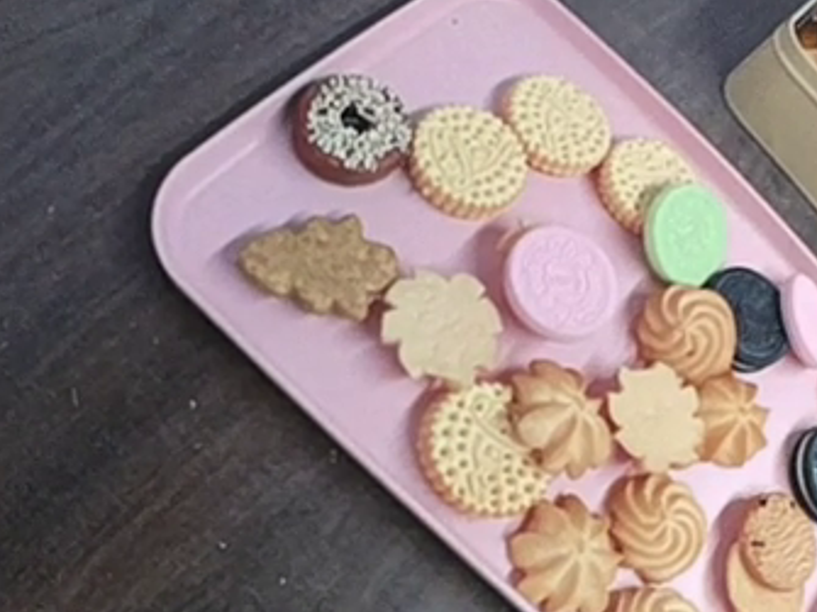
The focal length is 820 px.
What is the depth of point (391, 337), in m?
0.276
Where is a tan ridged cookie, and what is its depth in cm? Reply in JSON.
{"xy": [469, 159], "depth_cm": 30.8}
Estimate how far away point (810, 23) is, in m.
0.362
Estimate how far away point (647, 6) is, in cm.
39.1
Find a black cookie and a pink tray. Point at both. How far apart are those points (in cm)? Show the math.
Black cookie: pixel (745, 288), depth ≈ 33.7 cm
Pink tray: pixel (486, 28), depth ≈ 34.4 cm
Gap in the image plane ≈ 16.2 cm
Depth gap = 34.4 − 33.7 = 0.7 cm
Straight-line distance = √(gap in the image plane² + depth gap²) = √(16.2² + 0.7²) = 16.2 cm
